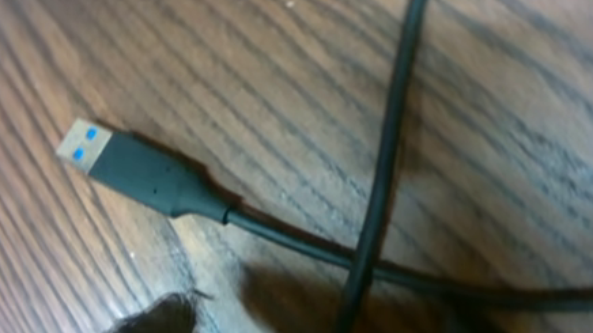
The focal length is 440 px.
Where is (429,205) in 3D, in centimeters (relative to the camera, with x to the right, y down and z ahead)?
(3.0, 0.9, 9.8)

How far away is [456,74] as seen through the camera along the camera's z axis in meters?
0.096

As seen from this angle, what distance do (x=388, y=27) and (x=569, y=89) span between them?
0.136ft

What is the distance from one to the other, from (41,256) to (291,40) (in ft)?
0.305

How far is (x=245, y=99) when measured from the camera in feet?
0.363

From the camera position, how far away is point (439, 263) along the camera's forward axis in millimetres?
98

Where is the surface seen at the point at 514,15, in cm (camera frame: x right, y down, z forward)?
(4.8, -3.3, 9.2)

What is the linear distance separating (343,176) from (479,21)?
1.82 inches

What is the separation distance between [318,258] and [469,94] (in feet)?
0.168

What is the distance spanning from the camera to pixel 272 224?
0.109m

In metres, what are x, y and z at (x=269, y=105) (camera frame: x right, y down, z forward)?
(-0.006, -0.015, 0.109)

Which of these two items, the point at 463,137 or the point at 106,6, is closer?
the point at 463,137

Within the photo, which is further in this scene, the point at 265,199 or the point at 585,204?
the point at 265,199

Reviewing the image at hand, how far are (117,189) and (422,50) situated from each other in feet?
0.267

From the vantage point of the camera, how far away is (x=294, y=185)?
0.107m

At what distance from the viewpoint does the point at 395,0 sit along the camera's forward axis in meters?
0.100

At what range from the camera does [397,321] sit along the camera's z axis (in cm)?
10.0

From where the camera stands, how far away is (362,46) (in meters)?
0.102

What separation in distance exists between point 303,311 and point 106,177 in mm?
59

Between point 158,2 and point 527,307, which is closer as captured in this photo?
point 527,307

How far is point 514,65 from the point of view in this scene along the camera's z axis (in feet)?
0.304
